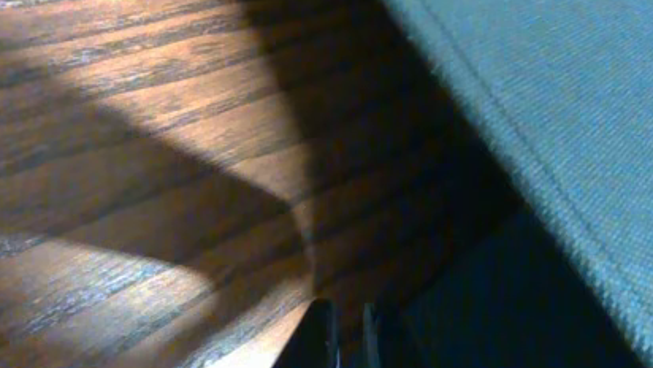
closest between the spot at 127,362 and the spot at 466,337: The spot at 127,362
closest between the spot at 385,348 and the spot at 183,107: The spot at 385,348
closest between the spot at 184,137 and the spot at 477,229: The spot at 184,137
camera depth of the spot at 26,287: 8.5 cm
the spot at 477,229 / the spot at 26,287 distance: 12.0 cm
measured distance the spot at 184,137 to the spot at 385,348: 5.5 cm
